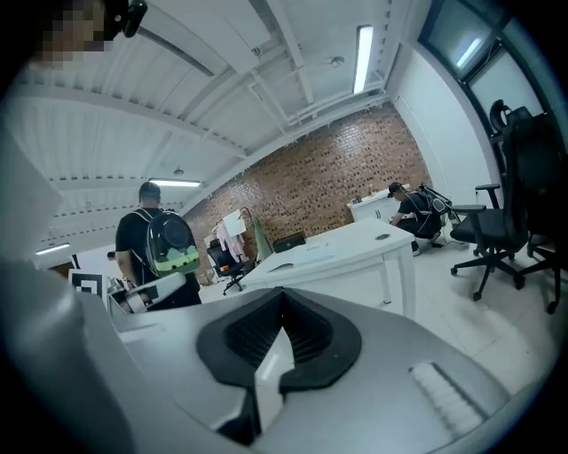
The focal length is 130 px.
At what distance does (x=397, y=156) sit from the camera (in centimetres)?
191.1

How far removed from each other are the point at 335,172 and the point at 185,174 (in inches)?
133.55

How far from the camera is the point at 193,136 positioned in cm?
162.3

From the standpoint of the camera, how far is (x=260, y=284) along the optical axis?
61.8 centimetres

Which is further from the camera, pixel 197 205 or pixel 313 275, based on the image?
pixel 197 205

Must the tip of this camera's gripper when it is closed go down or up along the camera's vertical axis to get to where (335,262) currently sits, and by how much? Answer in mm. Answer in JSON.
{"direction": "down", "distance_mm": 101}

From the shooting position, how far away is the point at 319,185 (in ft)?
8.200

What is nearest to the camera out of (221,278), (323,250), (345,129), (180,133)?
(323,250)

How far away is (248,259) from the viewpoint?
10.856ft

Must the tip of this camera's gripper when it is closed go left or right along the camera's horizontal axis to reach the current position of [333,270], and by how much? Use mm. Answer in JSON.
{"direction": "right", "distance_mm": 194}

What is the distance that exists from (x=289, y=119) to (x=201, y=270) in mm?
5095

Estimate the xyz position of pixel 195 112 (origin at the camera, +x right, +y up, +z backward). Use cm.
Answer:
(-127.7, 157.0, -138.5)

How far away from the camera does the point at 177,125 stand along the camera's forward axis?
4.321 ft

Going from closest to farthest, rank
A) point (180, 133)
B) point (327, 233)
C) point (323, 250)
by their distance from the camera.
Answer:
point (323, 250)
point (327, 233)
point (180, 133)

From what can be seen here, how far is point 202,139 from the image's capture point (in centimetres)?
174.9

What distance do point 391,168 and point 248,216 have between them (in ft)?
9.843

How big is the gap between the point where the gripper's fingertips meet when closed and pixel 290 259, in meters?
0.626

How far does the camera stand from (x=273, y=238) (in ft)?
9.838

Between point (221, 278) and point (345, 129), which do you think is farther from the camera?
point (221, 278)

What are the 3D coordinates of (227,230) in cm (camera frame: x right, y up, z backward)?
(-127.3, -22.7, -285.4)

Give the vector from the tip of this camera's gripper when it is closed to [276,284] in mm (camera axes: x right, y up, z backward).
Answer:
(-29, -240, -474)

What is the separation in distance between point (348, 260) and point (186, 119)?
253.2 centimetres

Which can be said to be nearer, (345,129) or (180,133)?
(180,133)

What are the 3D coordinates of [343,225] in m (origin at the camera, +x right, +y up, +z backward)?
(1.147, -0.092, -2.440)

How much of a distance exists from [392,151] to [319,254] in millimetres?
2713

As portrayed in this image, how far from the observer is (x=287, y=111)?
7.007ft

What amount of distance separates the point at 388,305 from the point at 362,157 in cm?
238.5
